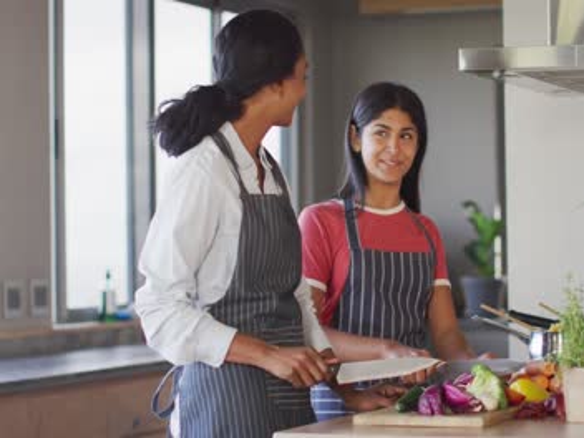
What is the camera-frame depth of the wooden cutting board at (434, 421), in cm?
267.9
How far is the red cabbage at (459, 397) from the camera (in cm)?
273.8
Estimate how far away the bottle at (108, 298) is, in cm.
596.9
